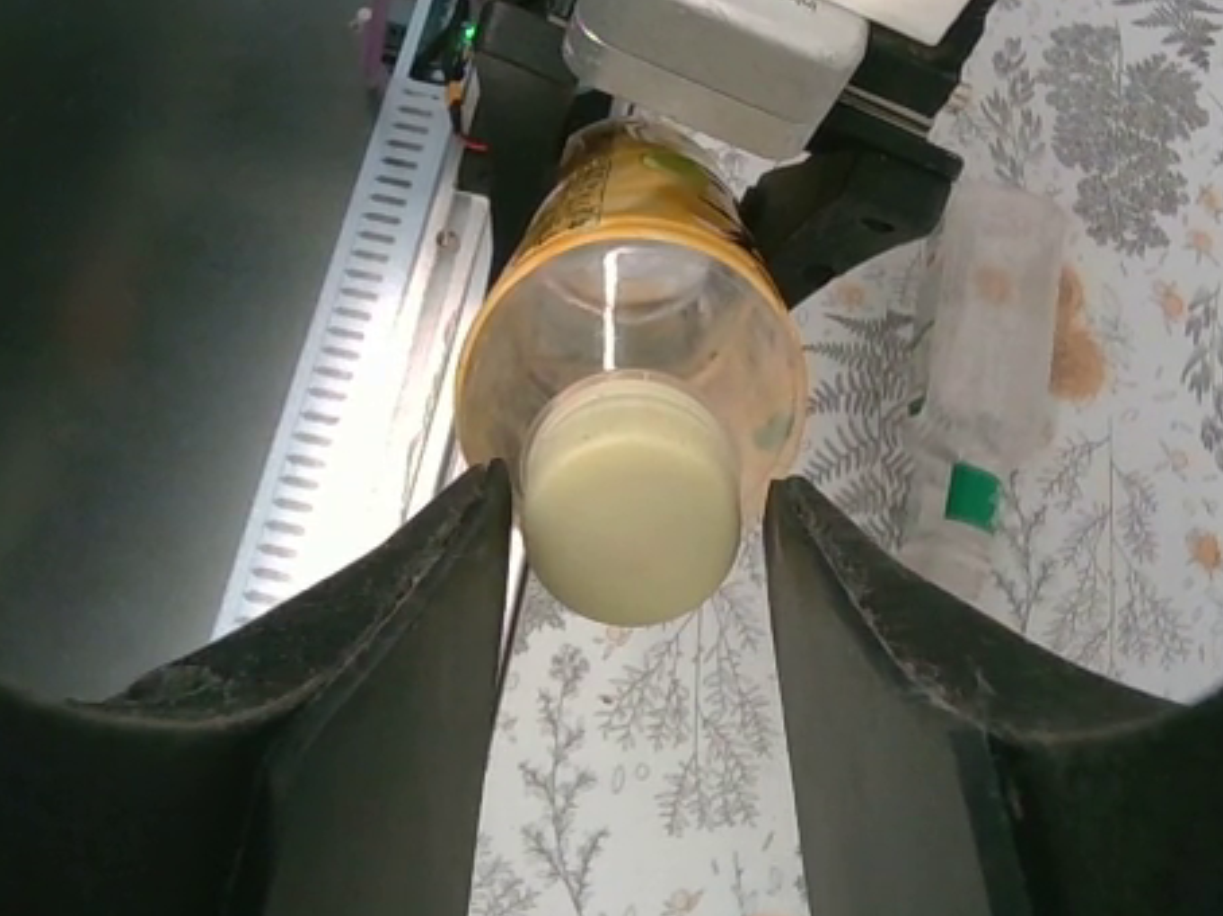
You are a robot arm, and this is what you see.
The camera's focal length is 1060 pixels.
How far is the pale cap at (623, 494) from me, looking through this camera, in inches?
5.5 in

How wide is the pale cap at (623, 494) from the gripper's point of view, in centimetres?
2.9 cm

